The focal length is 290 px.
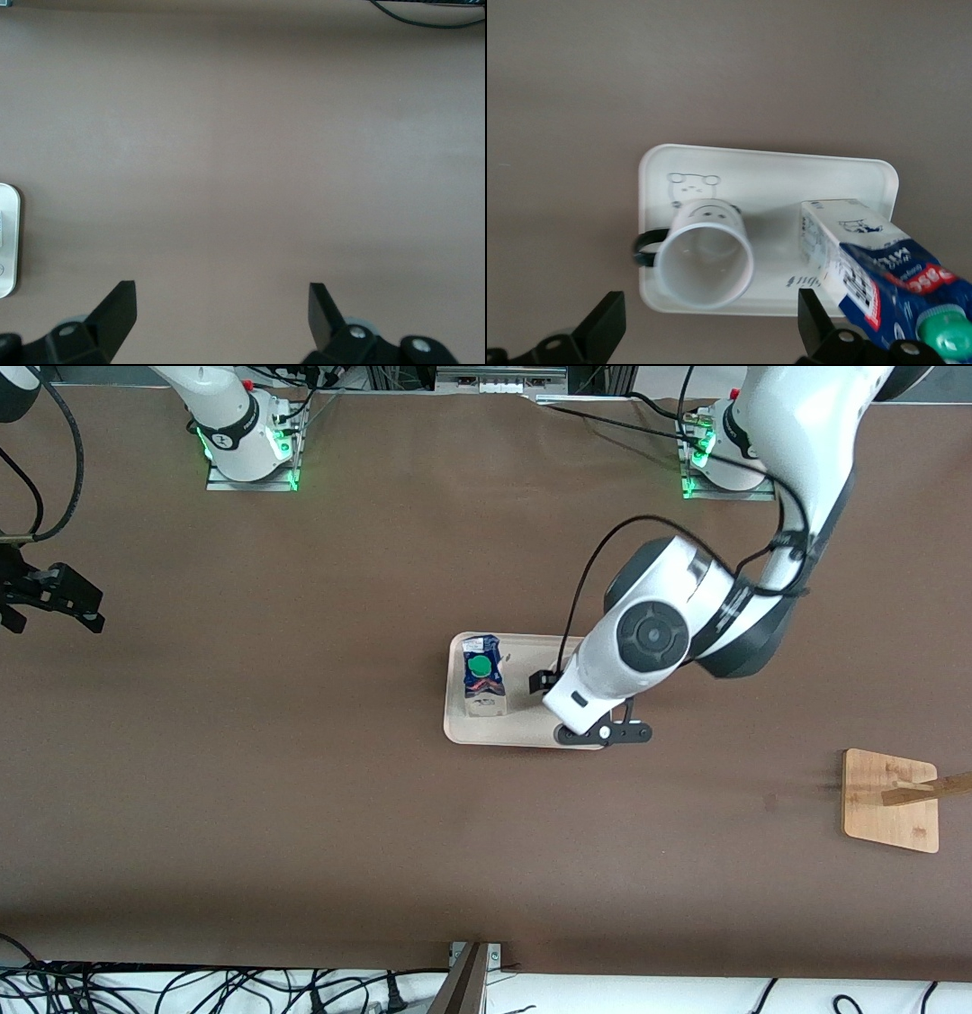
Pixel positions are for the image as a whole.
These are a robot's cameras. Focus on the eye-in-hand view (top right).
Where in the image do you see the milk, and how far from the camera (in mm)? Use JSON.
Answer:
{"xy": [881, 265], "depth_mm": 234}

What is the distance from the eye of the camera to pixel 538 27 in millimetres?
296

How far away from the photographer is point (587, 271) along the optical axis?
37.0 centimetres

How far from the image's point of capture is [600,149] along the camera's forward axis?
332 millimetres

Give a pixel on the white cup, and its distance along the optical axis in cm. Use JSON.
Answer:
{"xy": [705, 254], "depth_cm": 37.1}

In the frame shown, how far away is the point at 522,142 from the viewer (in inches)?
12.77

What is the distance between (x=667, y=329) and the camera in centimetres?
40.0

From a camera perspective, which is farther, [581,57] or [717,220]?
[581,57]

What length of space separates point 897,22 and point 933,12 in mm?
39

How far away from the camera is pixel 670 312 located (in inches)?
15.49

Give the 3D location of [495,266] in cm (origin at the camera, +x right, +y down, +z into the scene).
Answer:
(-29.2, 10.1, 36.0)

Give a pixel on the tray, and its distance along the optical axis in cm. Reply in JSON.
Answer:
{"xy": [775, 171], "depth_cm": 34.9}

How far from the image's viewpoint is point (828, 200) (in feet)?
1.17

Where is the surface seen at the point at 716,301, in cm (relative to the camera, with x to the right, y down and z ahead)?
(-1.6, 11.8, 29.6)

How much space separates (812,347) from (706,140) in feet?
0.83

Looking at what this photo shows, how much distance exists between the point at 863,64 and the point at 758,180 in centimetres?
17.5

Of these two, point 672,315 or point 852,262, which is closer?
point 852,262

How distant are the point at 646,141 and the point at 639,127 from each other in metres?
0.02

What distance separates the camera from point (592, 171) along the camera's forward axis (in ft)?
1.11

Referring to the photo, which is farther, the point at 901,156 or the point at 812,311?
the point at 901,156
